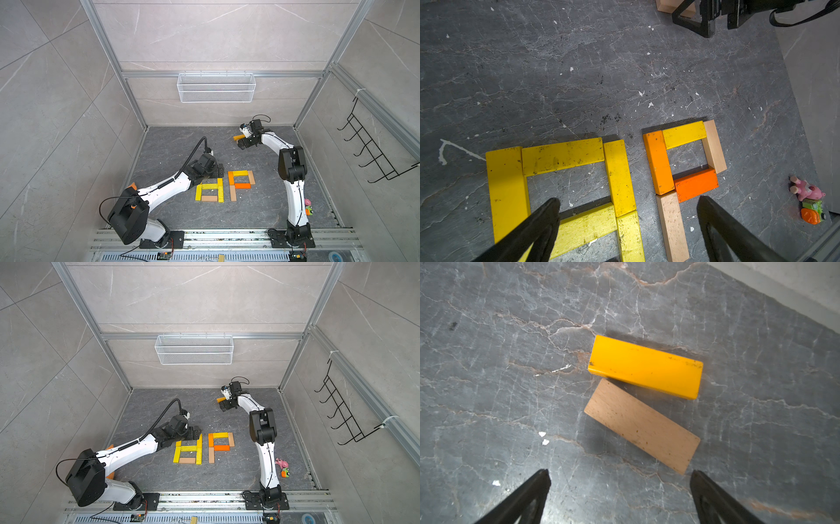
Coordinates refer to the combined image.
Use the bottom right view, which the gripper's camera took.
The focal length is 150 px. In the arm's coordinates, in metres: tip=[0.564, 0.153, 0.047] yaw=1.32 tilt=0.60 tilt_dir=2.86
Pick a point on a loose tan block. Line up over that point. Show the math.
Loose tan block: at (641, 425)
Going straight down, the gripper lands at: (622, 462)
Gap right in the picture ≈ 0.013 m
Gap up in the picture ≈ 0.030 m
Picture right, in the arm's axes = (cos(yaw), sin(yaw)) = (cos(1.32), sin(1.32)) = (0.248, 0.969)
Picture up, in the arm's axes = (-sin(yaw), cos(yaw)) = (-0.969, 0.248)
Move = gap right · picture right + gap up · picture up = 0.013 · (0.248, 0.969) + 0.030 · (-0.969, 0.248) = (-0.026, 0.020) m
Goal = tip + move = (0.564, 0.153) + (-0.026, 0.020) = (0.538, 0.173) m
Length of the move = √((-0.026)² + 0.020²) = 0.033 m
Already lined up (within 0.02 m)? 0.033 ≥ 0.02, so no
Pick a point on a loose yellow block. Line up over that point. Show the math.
Loose yellow block: at (644, 366)
Going straight down, the gripper lands at: (622, 462)
Gap right in the picture ≈ 0.016 m
Gap up in the picture ≈ 0.073 m
Picture right, in the arm's axes = (cos(yaw), sin(yaw)) = (cos(1.32), sin(1.32)) = (0.248, 0.969)
Picture up, in the arm's axes = (-sin(yaw), cos(yaw)) = (-0.969, 0.248)
Move = gap right · picture right + gap up · picture up = 0.016 · (0.248, 0.969) + 0.073 · (-0.969, 0.248) = (-0.067, 0.034) m
Goal = tip + move = (0.564, 0.153) + (-0.067, 0.034) = (0.497, 0.187) m
Length of the move = √((-0.067)² + 0.034²) = 0.075 m
Already lined up (within 0.02 m)? 0.075 ≥ 0.02, so no
